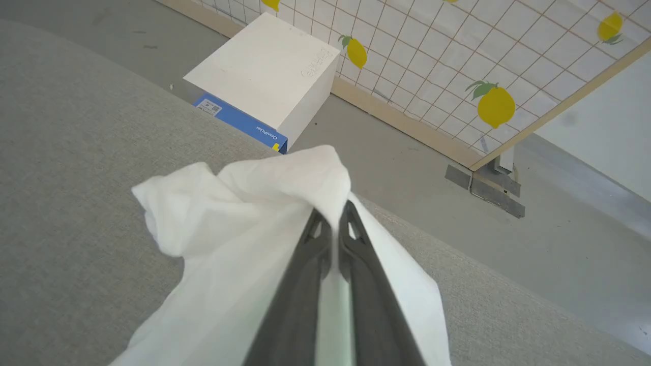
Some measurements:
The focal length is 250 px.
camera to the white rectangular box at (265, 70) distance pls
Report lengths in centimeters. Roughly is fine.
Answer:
55 cm.
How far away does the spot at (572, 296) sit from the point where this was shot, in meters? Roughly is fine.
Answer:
0.62 m.
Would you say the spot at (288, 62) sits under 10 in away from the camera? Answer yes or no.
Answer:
No.
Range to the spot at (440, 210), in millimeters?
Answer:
648 mm.
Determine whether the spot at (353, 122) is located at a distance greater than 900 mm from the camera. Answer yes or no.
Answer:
No.
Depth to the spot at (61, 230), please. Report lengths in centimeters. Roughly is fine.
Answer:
16 cm.
